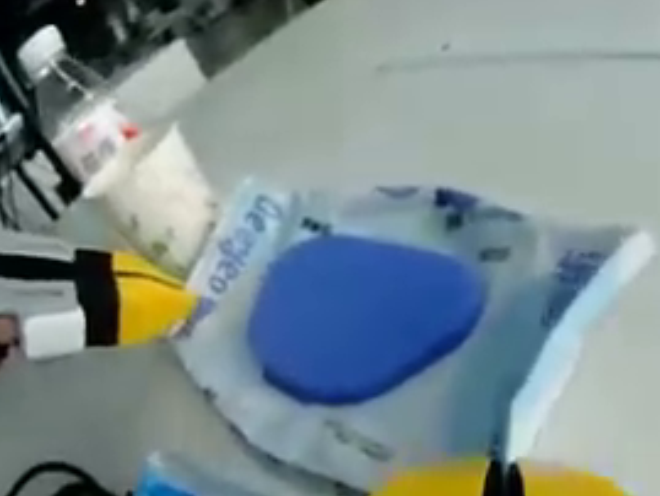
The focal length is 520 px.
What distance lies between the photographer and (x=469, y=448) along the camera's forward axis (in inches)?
5.34

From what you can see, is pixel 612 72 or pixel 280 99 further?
pixel 280 99

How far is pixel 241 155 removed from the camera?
0.426m

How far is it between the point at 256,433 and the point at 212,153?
13.39 inches

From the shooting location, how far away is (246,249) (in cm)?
27.4

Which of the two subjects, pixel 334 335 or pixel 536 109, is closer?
pixel 334 335

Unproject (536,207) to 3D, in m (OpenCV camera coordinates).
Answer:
(0.084, -0.017, 0.199)

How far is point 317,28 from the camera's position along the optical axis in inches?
27.47

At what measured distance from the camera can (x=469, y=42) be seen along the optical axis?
376 mm

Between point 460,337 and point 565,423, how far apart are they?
48 millimetres

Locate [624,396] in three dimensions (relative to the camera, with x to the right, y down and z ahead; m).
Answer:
(0.079, 0.043, 0.123)

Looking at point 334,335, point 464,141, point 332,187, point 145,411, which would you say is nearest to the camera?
point 334,335

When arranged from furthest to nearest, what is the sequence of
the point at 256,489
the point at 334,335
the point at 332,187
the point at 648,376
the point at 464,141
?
the point at 332,187
the point at 464,141
the point at 334,335
the point at 256,489
the point at 648,376

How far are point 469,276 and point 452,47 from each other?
266 mm

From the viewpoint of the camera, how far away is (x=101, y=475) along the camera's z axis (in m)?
0.225

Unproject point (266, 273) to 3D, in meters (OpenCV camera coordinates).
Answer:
(-0.031, 0.012, 0.250)

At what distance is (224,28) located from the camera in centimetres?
466.3

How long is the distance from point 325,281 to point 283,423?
0.064 metres

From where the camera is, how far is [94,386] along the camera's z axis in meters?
0.287

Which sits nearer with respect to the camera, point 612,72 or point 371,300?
point 371,300

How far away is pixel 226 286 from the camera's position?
10.54 inches

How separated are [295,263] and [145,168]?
0.094m
